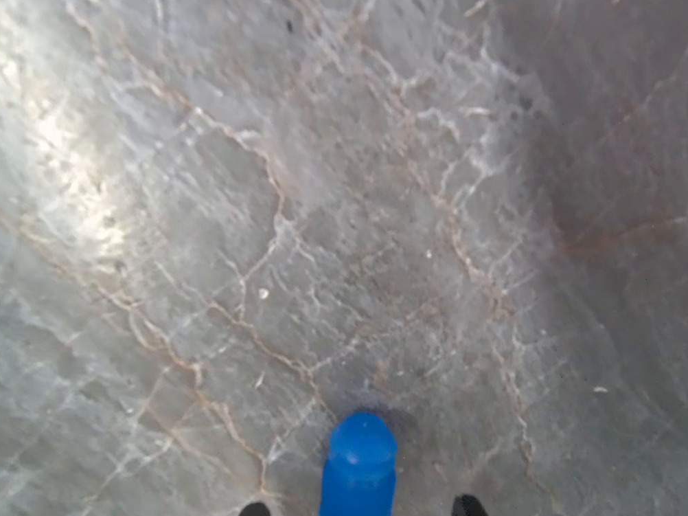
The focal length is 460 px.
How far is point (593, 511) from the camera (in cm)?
11.9
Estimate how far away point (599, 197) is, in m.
0.088
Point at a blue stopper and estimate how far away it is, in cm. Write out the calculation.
Position in the image: (353, 503)
Edge pixels: (323, 474), (396, 483)
Size in the image = √((396 − 323)² + (483 − 474)²) = 74 px
Physical size ≈ 1.5 cm
Distance = focal length × physical size ÷ size in the image = 460 × 1.5 ÷ 74 = 9.3 cm
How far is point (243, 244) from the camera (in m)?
0.086
